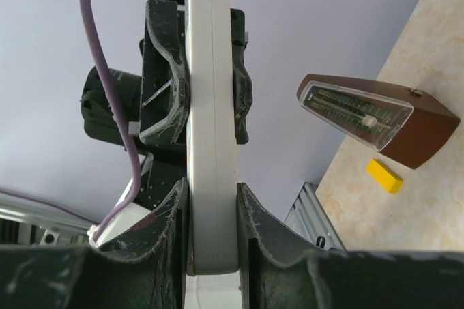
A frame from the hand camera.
How far ahead of the fingertips is the brown metronome, measured along the gripper's pointing direction?
0.209 meters
For the brown metronome, what's the left/right correction for the gripper?
0.225 meters to the right
How much left-right adjustment before the fingers are lined up with the small yellow bar?
0.266 meters to the right
How much more forward travel do the fingers need to be level with the small yellow bar?
0.173 meters
